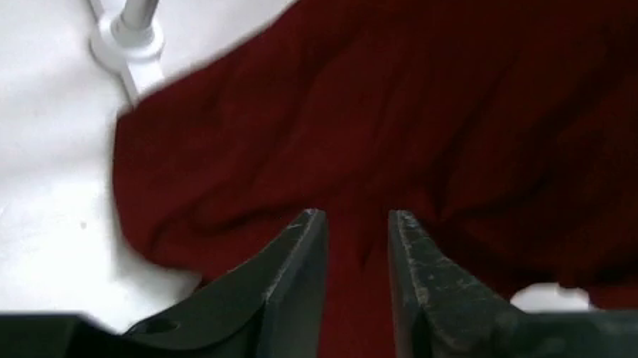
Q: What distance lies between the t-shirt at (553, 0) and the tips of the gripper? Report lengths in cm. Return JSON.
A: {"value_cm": 34.2}
